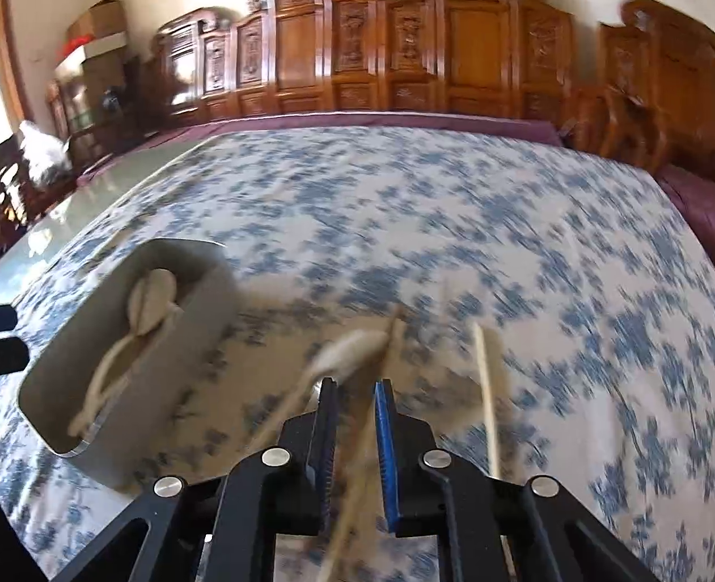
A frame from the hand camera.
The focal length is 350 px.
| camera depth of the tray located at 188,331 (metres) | 0.23 |
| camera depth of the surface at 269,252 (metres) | 0.35 |
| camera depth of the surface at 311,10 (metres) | 1.08 |
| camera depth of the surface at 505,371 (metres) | 0.22 |
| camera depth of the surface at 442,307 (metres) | 0.27 |
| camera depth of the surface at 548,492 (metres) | 0.06 |
